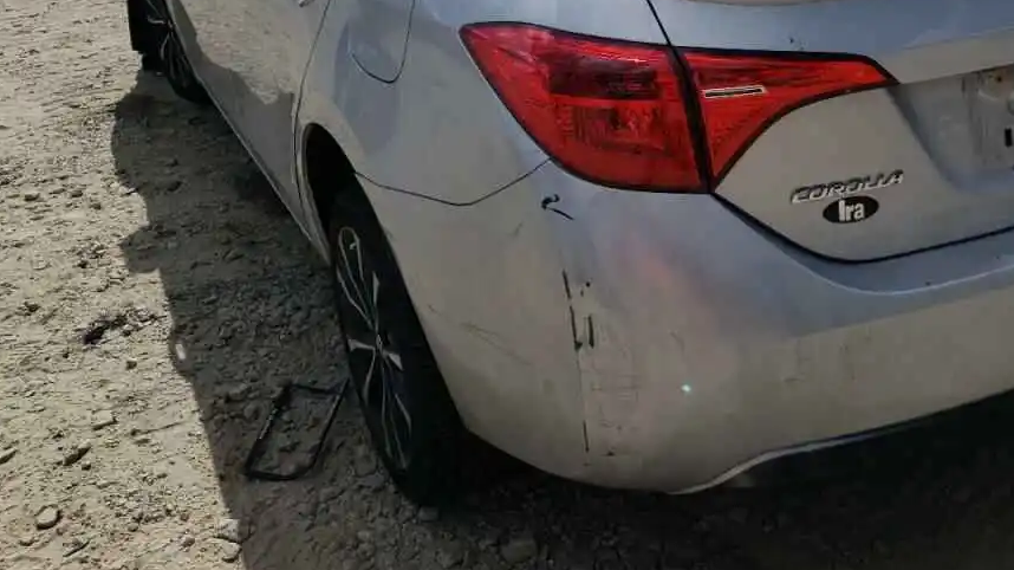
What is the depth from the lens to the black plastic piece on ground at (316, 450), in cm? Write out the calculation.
Edges: (242, 474), (345, 383)
Actual span across the view ≈ 33.3 cm
Span in the image = √((345 − 242)² + (474 − 383)²) = 137 px
Focal length ≈ 1310 px
Distance from the camera = focal length × actual span ÷ span in the image = 1310 × 33.3 ÷ 137 = 318.4 cm
